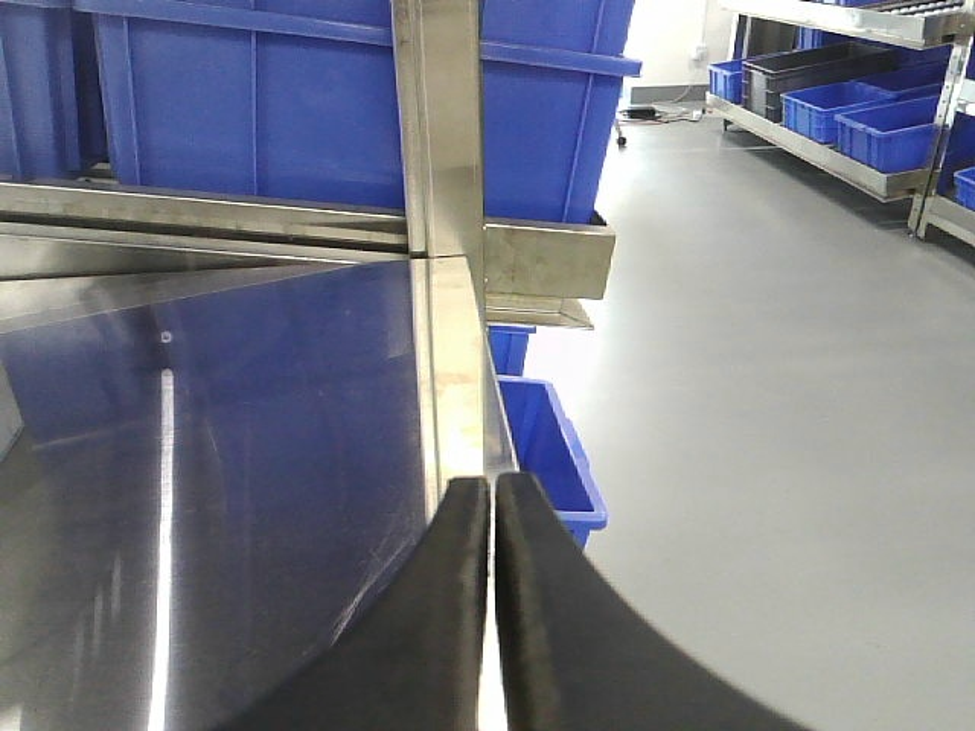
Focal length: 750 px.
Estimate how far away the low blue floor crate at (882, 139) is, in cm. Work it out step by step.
Physical span ≈ 38.3 cm
Opposite edges: (838, 147), (934, 131)
Apparent span = √((934 - 838)² + (147 - 131)²) = 97 px
Depth = focal length · physical span / apparent span = 750 · 38.3 / 97 = 296.1 cm
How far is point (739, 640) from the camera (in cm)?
124.2
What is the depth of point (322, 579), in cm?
30.6
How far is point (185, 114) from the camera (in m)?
0.670
